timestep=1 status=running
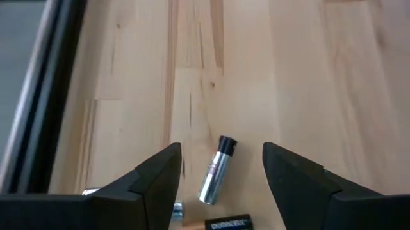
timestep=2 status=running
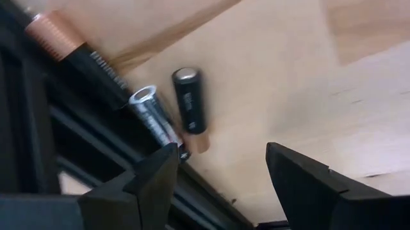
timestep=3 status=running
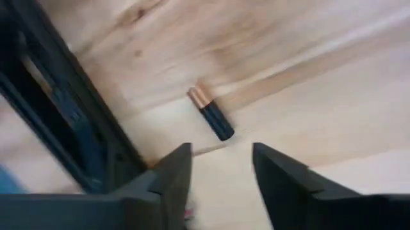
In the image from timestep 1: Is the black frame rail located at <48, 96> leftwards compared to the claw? Yep.
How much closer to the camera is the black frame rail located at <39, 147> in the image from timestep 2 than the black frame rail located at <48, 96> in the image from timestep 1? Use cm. 8.3
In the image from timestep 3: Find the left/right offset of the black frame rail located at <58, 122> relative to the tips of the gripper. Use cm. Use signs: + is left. 13.9
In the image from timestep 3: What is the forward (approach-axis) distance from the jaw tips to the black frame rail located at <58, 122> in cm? 6.9
